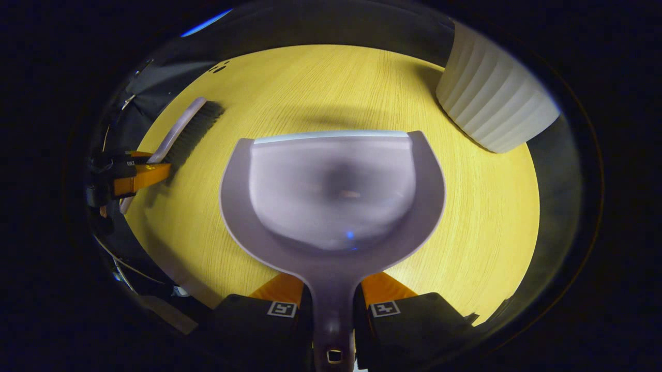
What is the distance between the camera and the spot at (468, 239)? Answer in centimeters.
14.2 centimeters
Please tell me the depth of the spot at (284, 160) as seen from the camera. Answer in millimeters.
160 millimeters
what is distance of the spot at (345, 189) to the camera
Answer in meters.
0.154 meters
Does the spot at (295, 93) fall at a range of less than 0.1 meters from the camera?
no
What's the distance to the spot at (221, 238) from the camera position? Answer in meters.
0.147 meters
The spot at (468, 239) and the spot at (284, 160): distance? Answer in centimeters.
23.8 centimeters
